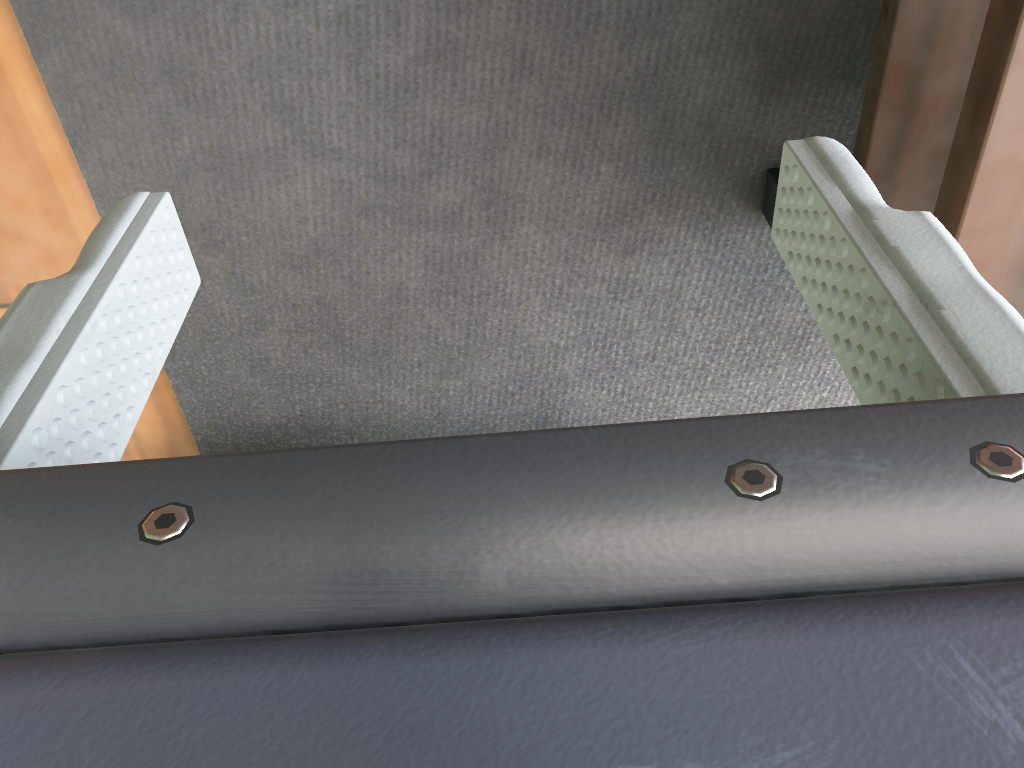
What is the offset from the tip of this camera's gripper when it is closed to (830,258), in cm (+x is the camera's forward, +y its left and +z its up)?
(-2.6, -5.6, -1.2)

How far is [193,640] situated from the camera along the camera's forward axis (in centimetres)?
6.7

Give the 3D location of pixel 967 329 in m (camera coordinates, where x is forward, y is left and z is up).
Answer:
(0.106, -0.056, 0.007)

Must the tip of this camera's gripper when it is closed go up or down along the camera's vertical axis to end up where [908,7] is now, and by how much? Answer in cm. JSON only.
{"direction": "up", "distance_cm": 24.3}

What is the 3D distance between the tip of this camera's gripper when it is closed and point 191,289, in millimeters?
57

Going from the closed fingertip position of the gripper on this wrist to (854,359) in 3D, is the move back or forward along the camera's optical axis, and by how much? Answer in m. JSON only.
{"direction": "back", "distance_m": 0.035}

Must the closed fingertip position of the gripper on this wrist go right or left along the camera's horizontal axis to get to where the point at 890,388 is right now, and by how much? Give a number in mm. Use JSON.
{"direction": "right", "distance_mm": 58}

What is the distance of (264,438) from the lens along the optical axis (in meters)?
1.06

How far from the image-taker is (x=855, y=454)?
0.07m

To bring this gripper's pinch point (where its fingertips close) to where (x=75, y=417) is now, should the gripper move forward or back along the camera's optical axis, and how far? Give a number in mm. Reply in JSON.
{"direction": "back", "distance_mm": 45}

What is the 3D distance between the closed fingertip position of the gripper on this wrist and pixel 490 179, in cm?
71.2

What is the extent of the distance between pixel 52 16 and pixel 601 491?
2.786 feet

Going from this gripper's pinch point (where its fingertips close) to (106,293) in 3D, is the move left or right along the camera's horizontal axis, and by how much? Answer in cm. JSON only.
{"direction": "left", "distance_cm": 5.5}

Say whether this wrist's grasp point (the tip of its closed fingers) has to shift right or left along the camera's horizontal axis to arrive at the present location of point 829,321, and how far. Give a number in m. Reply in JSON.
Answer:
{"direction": "right", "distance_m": 0.056}

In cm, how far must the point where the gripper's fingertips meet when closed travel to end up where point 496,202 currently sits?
72.3

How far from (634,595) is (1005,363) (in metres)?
0.06

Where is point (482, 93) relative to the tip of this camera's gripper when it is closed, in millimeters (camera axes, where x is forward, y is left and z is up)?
(636, 21, 239)

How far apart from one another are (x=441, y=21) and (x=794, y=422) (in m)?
0.76

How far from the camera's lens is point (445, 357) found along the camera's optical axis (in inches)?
39.02

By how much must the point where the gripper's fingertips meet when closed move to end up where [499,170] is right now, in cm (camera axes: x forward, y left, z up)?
(68.5, 0.6, 18.0)
